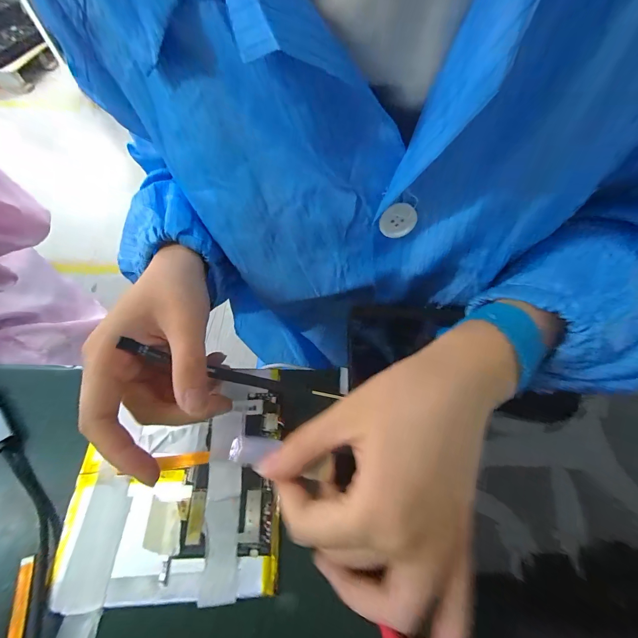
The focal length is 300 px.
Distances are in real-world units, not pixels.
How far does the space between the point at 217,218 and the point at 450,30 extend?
14.8 centimetres

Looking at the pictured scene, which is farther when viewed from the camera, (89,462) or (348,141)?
(89,462)

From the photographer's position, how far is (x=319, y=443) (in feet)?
0.44

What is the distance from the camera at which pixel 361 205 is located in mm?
160

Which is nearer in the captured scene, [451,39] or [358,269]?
[451,39]

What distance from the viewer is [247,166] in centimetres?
16.4

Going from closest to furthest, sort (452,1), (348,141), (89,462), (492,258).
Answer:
(452,1) < (348,141) < (492,258) < (89,462)

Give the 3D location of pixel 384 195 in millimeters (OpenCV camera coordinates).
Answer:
(33, -61, 148)

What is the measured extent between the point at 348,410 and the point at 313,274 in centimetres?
10.3

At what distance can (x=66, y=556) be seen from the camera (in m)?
0.17

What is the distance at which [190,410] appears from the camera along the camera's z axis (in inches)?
6.08

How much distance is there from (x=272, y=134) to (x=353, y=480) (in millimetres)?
161

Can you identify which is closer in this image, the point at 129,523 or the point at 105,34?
the point at 105,34

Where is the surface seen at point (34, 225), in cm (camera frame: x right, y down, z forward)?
(-37.0, -12.2, 38.8)

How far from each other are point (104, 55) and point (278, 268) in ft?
0.46

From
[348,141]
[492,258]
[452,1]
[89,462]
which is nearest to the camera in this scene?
[452,1]

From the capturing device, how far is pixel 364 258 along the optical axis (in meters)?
0.19

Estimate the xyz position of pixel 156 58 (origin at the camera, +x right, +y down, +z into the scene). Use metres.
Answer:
(-0.072, -0.115, 0.131)

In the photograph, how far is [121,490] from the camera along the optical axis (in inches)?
7.26

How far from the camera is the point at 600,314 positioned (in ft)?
0.46

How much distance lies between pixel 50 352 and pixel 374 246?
58.3 centimetres

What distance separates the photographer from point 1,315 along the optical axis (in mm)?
461
